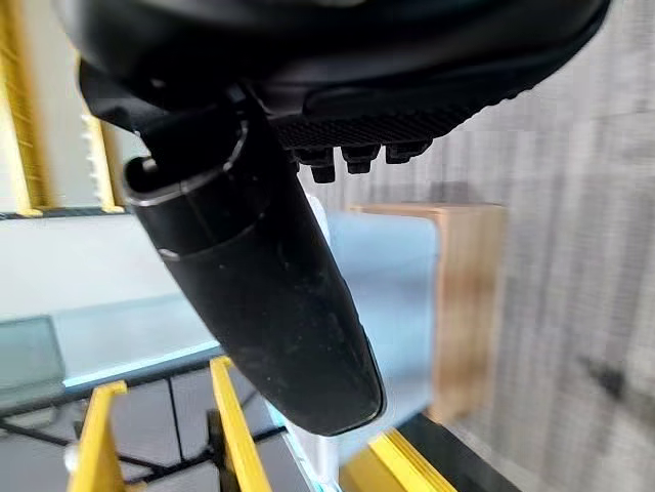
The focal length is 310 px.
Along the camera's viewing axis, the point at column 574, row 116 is 21.4 inches out.
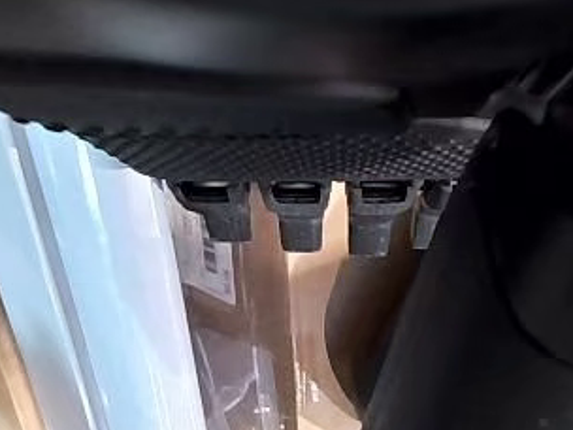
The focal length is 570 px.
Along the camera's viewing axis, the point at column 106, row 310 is 7.6 inches out.
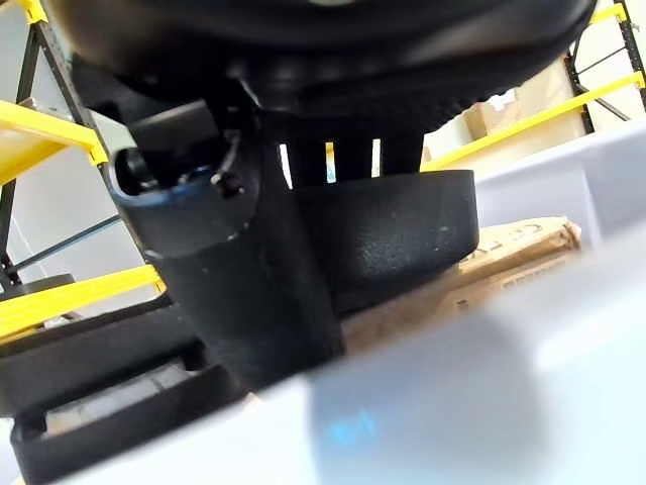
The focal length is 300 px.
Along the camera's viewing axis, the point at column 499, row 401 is 2.5 inches out.
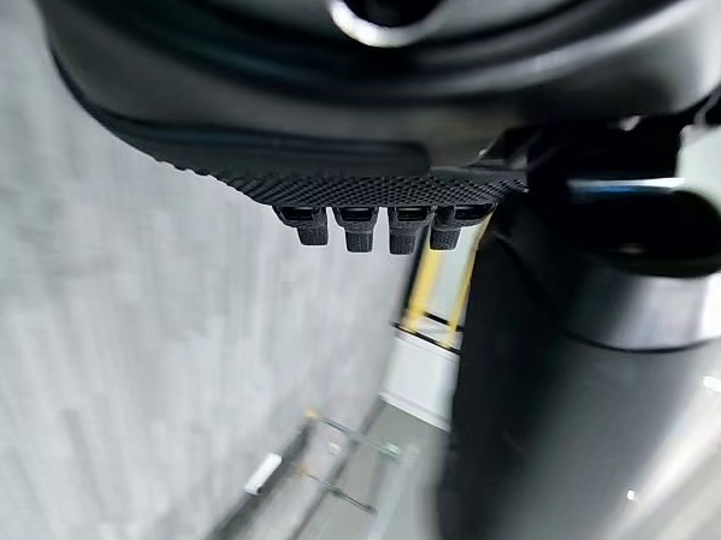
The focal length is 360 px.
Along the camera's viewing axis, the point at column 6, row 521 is 31.9 inches out.
